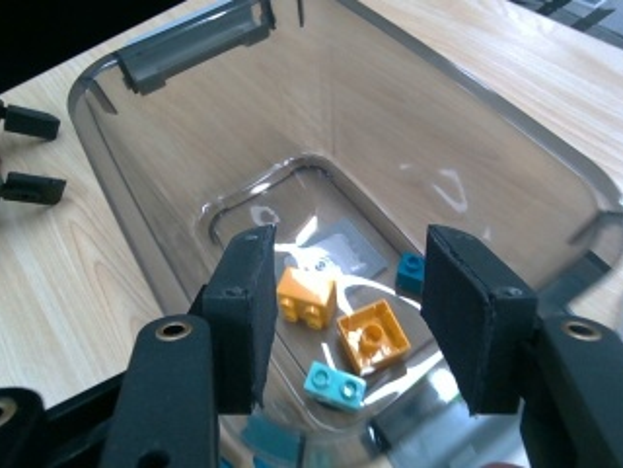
the surface at (314,428) depth from viewpoint = 239 mm
the surface at (343,316) to the surface at (398,350) dist = 36 mm
the surface at (382,289) z distance from camera = 279 mm
the surface at (388,229) vs the surface at (343,316) nearer camera = the surface at (343,316)
sensor-to-surface at (398,350) distance = 242 mm
